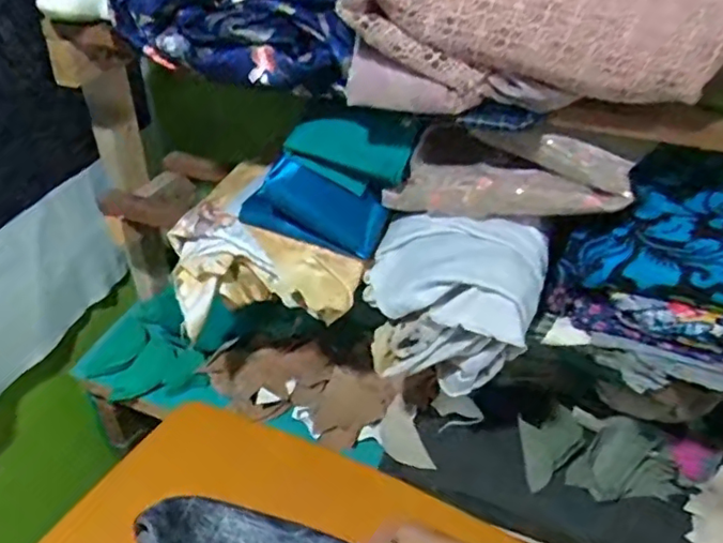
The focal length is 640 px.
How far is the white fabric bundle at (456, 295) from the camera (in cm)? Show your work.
Opposite edges: (363, 295), (541, 295)
Actual size ≈ 19.6 cm
Size in pixels = 541 − 363 = 178 px
Distance = focal length × actual size / size in pixels = 640 × 19.6 / 178 = 70.5 cm
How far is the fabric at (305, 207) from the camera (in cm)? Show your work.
Opposite edges: (252, 192), (383, 234)
Actual size ≈ 15.3 cm
Size in pixels = √((383 − 252)² + (234 − 192)²) = 138 px
Distance = focal length × actual size / size in pixels = 640 × 15.3 / 138 = 71.0 cm
